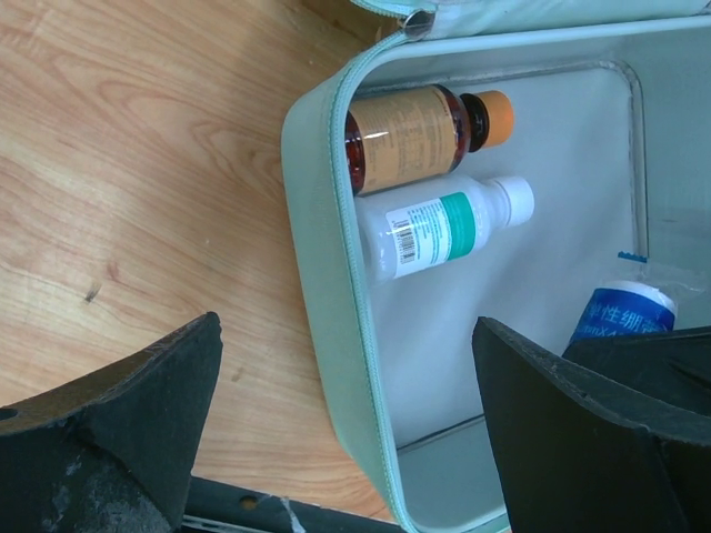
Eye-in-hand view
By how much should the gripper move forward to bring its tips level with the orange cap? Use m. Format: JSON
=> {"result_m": 0.138}
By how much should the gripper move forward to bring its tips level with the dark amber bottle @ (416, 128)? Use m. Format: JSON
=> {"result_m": 0.106}
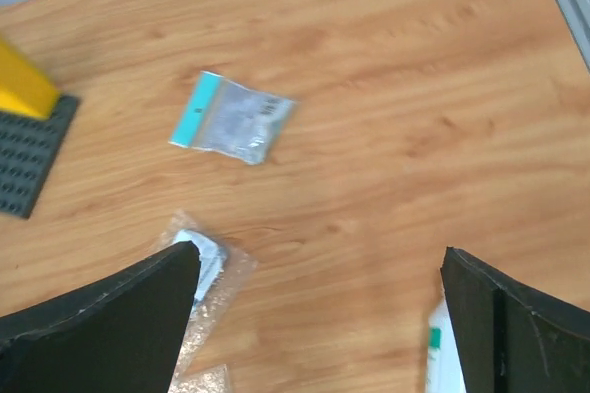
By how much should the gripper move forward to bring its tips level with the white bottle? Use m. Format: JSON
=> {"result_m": 0.014}
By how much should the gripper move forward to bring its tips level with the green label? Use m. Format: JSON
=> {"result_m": 0.047}
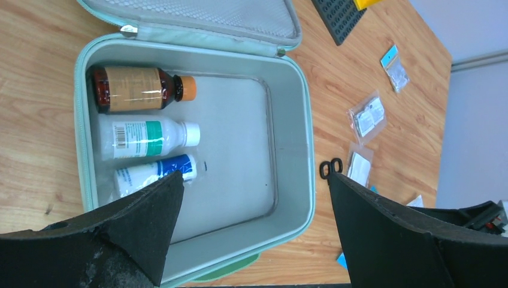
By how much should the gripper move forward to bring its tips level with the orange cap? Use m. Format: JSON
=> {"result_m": 0.157}
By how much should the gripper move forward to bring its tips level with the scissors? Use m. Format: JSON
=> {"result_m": 0.197}
